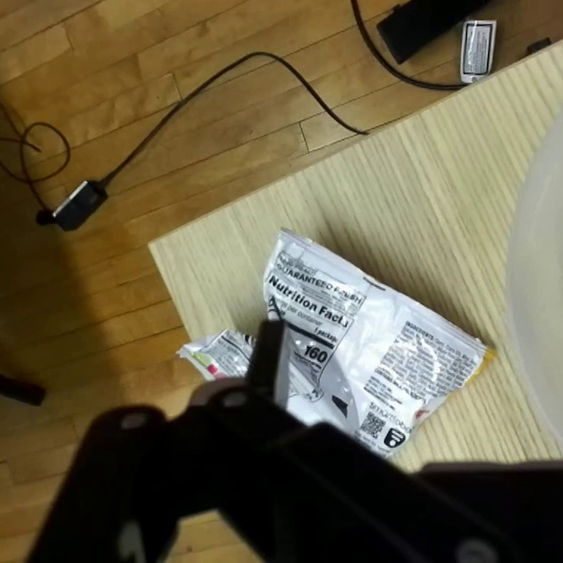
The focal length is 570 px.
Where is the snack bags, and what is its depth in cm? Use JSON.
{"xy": [411, 353], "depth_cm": 27.7}
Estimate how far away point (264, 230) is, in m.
0.309
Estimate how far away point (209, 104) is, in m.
1.072
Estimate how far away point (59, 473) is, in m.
1.264
